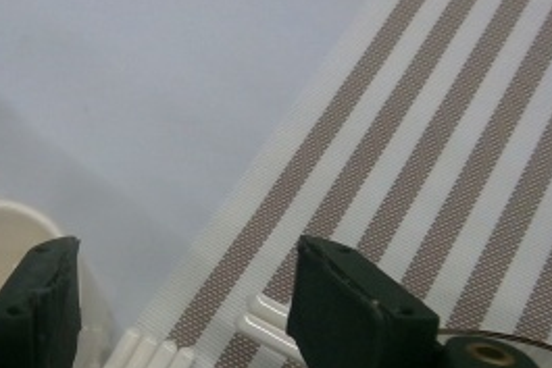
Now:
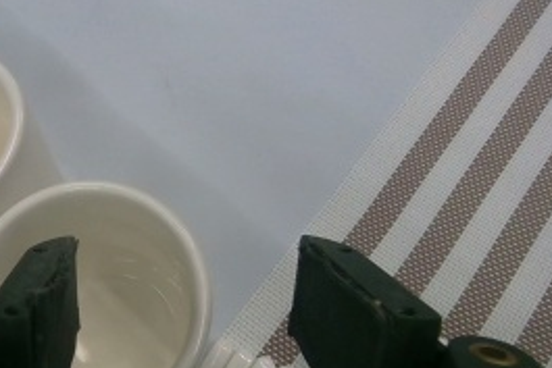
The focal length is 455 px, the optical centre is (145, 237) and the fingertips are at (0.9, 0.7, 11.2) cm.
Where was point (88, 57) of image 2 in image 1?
[14, 86]
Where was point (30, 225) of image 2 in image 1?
out of view
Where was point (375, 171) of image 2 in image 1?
[271, 167]
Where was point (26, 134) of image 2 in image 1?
out of view
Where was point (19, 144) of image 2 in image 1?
out of view
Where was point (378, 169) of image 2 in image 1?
[272, 165]
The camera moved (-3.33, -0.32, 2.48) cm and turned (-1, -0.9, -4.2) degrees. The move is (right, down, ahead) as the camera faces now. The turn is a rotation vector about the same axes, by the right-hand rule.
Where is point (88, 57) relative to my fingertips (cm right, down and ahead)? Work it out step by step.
Same point in image 1: (14, 86)
Lens distortion: small
Corrected for the turn = (14, 86) rotated by (1, 0.9, 4.2) degrees = (33, 69)
Parallax in x = 33 - 88 = -55 px
Pixels from centre = 33 - 145 = -112 px
Depth = (focal length * move right - pixels from centre * move ahead) / parallax = (455 * (-3.33) - (-112) * 2.48) / (-55) = (-1515.15 - (-277.76)) / (-55) = -1237.39 / (-55) = 22.5 cm
Right of the camera = (x - centre x) * depth / focal length = (88 - 145) * 22.5 / 455 = -2.8 cm
Down from the camera = (y - centre y) * depth / focal length = (57 - 237) * 22.5 / 455 = -8.9 cm
From the fingertips = (right, down, depth) - fingertips = (-2.8, -8.9, 22.5) - (0.9, 0.7, 11.2) = (-3.7, -9.6, 11.3) cm
Would closing now pinch that exact spot? no
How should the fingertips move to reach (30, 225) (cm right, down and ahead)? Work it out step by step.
Same point in image 1: out of view, so can't triangulate
Estimated depth ~ 12.2 cm
Right of the camera = (x - centre x) * depth / focal length = (30 - 145) * 12.2 / 455 = -3.1 cm
Down from the camera = (y - centre y) * depth / focal length = (225 - 237) * 12.2 / 455 = -0.3 cm
From the fingertips = (right, down, depth) - fingertips = (-3.1, -0.3, 12.2) - (0.9, 0.7, 11.2) = (-4.0, -1.0, 1.0) cm
Would closing now pinch that exact spot? maybe
